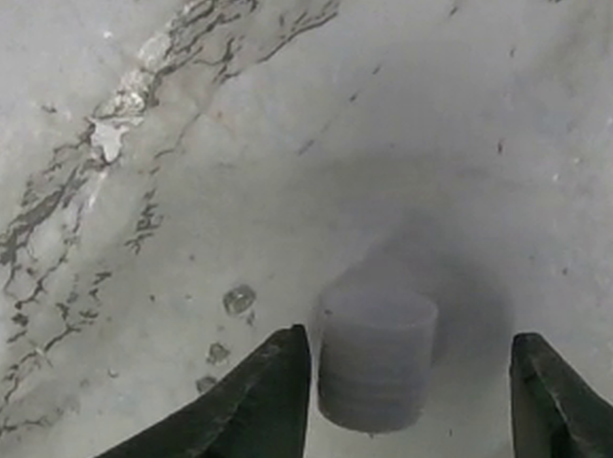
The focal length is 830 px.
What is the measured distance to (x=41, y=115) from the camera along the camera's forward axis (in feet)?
0.513

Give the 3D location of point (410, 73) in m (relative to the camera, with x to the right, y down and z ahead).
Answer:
(0.018, -0.027, 0.145)

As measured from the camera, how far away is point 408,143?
0.148 m

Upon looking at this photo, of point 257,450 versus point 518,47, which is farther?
point 518,47

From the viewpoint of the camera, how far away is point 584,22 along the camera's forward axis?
13.8 centimetres

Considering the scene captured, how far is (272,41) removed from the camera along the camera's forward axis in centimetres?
14.7

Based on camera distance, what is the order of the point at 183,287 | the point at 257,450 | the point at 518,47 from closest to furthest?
the point at 257,450
the point at 518,47
the point at 183,287

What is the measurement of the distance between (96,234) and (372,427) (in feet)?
0.203

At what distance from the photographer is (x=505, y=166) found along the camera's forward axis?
0.147 m

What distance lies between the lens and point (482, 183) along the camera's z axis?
148 millimetres

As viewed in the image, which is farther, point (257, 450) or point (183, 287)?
point (183, 287)

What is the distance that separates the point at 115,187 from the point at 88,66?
0.022 m

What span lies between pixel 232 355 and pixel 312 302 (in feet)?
0.064

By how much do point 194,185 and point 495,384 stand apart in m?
0.068

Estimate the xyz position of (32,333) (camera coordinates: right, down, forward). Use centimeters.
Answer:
(-5.2, 2.0, 16.9)

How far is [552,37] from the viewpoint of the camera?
13.9 cm

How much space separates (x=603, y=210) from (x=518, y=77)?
0.095 feet

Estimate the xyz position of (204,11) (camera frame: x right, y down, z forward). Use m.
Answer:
(-0.017, -0.037, 0.147)

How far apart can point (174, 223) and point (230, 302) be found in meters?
0.018

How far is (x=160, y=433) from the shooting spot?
0.103 m

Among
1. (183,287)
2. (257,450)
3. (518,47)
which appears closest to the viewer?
(257,450)

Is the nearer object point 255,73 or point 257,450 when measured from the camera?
point 257,450

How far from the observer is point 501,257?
151 mm
